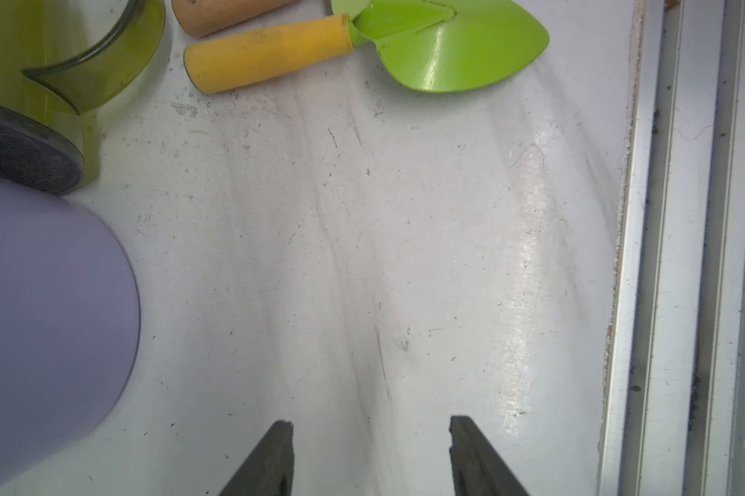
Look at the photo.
finger-to-wooden handle located at column 230, row 62 gap: 18.2 centimetres
end effector tip to the olive watering can located at column 9, row 84 distance: 20.5 centimetres
the bright green trowel located at column 454, row 39 relative to gripper: 4.9 centimetres to the right, then 11.3 centimetres up, then 12.3 centimetres forward
